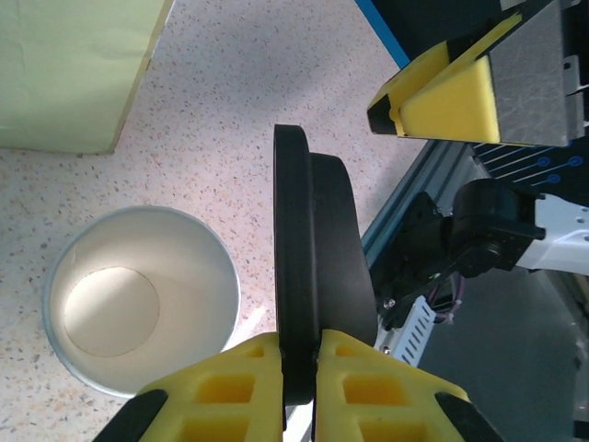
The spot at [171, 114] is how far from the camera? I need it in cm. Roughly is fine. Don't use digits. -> thirty-two centimetres
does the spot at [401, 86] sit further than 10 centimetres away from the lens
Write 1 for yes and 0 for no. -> 1
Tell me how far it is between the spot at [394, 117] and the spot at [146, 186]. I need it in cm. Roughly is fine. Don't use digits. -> twenty centimetres
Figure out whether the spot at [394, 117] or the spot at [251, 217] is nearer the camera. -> the spot at [394, 117]
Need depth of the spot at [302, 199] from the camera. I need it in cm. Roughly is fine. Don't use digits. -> eight centimetres
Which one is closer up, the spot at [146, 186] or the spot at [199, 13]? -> the spot at [146, 186]
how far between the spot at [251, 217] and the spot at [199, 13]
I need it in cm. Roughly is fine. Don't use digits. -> twenty-two centimetres
